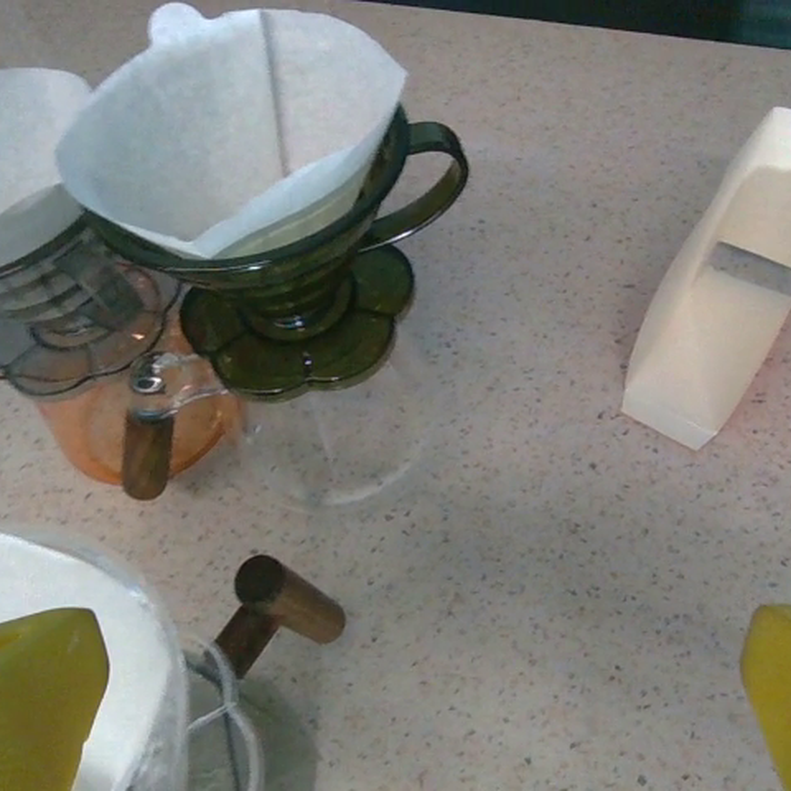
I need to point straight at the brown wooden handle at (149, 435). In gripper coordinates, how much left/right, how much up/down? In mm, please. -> left: 119 millimeters, then down: 67 millimeters
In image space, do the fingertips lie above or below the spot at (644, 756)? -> above
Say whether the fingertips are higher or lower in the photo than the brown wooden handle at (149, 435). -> lower
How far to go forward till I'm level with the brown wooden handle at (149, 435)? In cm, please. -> 18 centimeters
